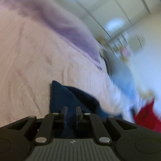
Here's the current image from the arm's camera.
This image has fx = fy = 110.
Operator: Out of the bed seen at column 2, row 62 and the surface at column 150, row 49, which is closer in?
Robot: The bed seen at column 2, row 62.
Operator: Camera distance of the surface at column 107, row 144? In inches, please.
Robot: About 2.2 inches.
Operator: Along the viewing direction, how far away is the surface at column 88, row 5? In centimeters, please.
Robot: About 167.8 centimeters.
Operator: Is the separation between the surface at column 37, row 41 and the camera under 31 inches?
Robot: Yes.
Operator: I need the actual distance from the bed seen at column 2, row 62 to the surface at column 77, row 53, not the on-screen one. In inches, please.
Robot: About 16.9 inches.
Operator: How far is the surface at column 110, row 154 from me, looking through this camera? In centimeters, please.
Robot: About 4.7 centimeters.
